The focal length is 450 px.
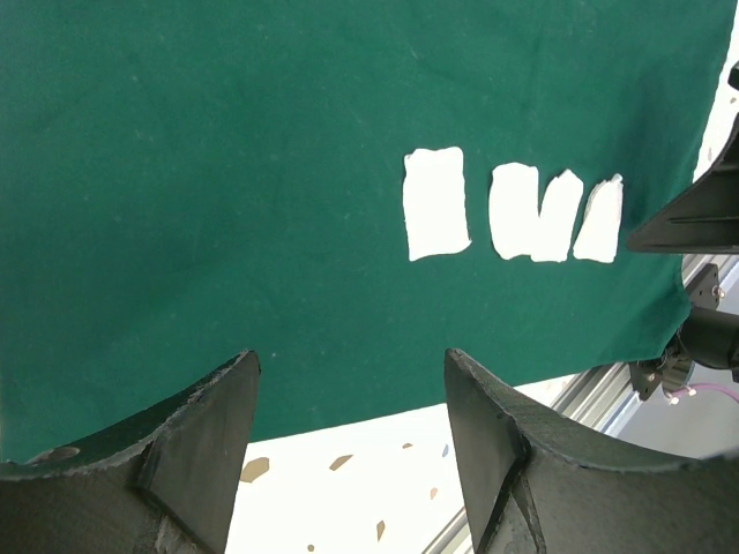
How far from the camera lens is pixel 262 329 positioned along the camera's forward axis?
0.24 m

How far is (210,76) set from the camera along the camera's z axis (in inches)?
8.01

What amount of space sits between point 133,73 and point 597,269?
0.39 metres

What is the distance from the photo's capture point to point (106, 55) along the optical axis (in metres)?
0.18

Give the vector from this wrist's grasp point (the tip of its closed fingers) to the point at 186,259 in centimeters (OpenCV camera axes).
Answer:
(-8.2, -3.5, 6.4)

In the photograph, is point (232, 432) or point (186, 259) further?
point (186, 259)

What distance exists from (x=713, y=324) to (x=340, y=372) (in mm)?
448

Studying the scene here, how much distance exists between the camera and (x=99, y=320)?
0.20m

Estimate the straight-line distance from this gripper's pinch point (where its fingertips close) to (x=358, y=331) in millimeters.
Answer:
129

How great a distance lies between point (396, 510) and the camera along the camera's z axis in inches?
12.94

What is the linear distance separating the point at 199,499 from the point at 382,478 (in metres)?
0.24

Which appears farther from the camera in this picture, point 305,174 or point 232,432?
point 305,174

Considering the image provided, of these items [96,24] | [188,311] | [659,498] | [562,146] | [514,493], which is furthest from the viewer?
[562,146]

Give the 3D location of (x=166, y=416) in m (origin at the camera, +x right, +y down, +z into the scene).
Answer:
(-0.043, 0.028, 0.091)

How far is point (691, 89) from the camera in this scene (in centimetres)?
45.0

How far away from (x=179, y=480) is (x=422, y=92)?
0.25m

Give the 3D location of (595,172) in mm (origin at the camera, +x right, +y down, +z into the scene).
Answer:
(188, -93, 385)

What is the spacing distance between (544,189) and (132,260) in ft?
0.95

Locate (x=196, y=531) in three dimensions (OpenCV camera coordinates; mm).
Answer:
(-37, 52, 93)

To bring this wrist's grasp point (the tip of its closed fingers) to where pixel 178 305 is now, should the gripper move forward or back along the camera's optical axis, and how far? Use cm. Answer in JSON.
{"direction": "forward", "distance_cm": 6.6}

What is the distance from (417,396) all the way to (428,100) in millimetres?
195

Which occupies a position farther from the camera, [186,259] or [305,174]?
[305,174]

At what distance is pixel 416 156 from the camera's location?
0.904ft

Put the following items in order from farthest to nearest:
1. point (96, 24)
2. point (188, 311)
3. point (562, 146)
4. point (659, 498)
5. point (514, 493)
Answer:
point (562, 146) → point (188, 311) → point (96, 24) → point (514, 493) → point (659, 498)

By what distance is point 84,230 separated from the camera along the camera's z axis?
0.19 meters

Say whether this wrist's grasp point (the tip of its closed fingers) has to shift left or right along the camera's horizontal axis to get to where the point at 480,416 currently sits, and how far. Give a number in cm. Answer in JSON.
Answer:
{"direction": "right", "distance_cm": 3.2}

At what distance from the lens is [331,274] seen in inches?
10.18
